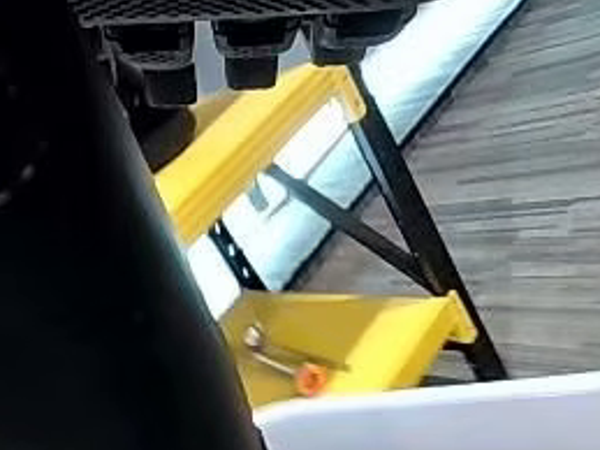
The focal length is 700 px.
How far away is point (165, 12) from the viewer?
0.286ft

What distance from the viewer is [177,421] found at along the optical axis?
6.8 centimetres

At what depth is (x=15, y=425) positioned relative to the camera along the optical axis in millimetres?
61

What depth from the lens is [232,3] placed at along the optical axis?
86 mm

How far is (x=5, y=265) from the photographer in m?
0.055

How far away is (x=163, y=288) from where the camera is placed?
0.065 metres

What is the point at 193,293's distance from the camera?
7.1 cm
